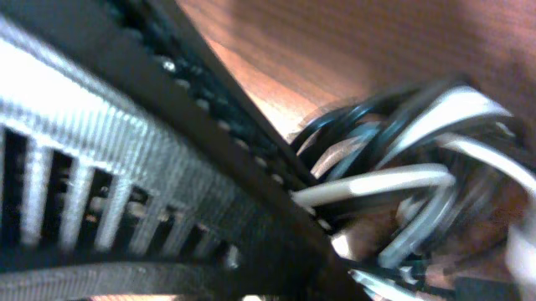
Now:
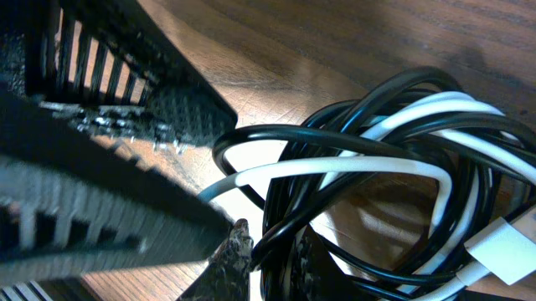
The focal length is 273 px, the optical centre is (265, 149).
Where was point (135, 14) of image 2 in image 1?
moved
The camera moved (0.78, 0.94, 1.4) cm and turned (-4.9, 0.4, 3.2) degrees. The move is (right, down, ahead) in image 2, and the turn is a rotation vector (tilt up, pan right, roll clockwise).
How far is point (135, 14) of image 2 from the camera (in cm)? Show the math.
In image 1: it moved, so can't triangulate
Estimated depth ≈ 7.2 cm
